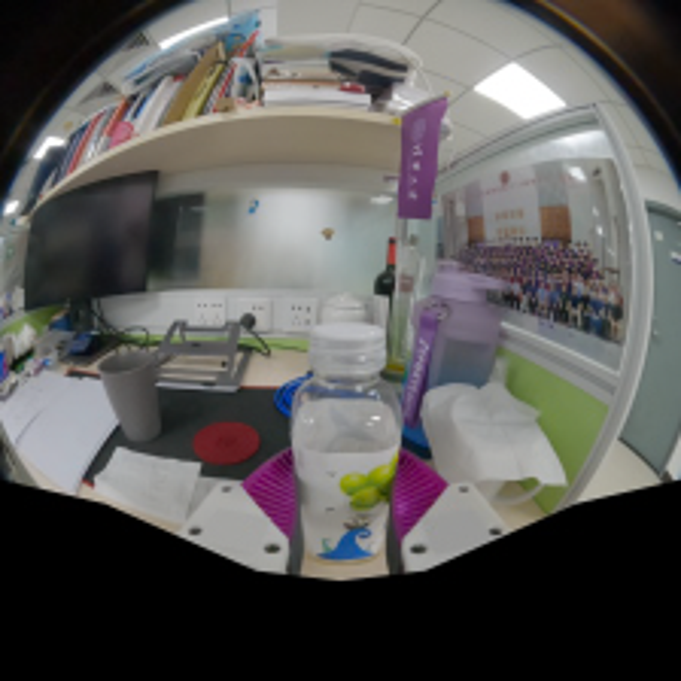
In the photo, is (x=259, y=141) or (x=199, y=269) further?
(x=199, y=269)

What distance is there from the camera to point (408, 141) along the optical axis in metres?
0.318

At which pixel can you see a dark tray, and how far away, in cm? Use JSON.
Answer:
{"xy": [208, 366], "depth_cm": 50.7}

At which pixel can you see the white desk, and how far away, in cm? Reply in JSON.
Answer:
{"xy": [272, 369], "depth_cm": 53.2}

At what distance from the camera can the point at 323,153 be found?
47.8cm

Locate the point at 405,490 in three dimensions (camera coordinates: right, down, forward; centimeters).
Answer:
(2.6, 6.2, 9.4)

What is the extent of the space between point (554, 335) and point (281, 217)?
1.993 feet

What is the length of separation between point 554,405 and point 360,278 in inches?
21.35

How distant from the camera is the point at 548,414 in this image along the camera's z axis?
19.9cm

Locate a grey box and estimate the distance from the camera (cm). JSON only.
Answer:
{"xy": [135, 390], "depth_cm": 22.6}

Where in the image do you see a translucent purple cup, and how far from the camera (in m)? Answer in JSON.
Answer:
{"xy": [457, 342], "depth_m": 0.255}

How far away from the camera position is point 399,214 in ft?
1.285

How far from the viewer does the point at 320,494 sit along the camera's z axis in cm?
10.3

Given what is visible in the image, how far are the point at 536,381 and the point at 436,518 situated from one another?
23.3 cm

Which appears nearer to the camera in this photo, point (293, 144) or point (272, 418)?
point (272, 418)

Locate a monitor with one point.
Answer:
[86,238]

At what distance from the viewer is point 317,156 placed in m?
0.498

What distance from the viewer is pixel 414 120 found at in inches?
11.28

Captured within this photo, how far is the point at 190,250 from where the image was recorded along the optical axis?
57.7 centimetres

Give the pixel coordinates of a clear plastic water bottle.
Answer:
(348,442)

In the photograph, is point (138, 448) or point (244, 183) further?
point (244, 183)

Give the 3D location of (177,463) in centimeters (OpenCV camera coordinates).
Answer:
(-18.5, 14.1, 23.2)

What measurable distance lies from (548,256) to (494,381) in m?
0.146
